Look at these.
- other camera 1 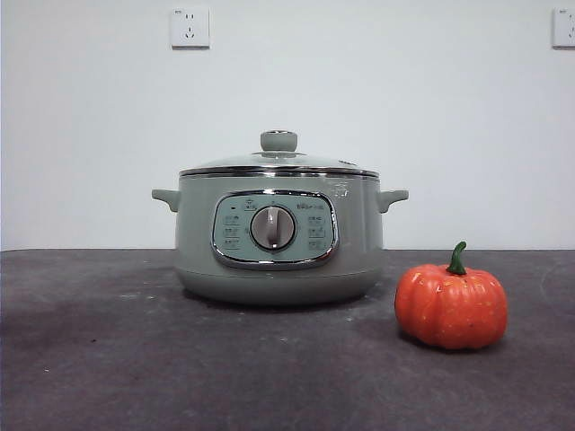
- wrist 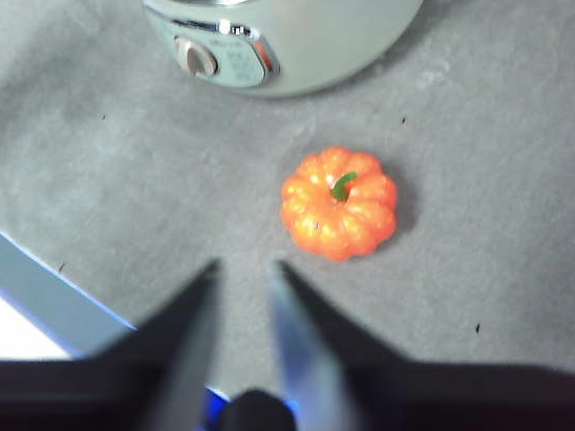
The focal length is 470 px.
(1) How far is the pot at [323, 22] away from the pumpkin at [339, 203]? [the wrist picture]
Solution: Looks like 12.7 centimetres.
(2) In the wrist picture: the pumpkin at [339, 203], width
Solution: I'd estimate 8.2 centimetres.
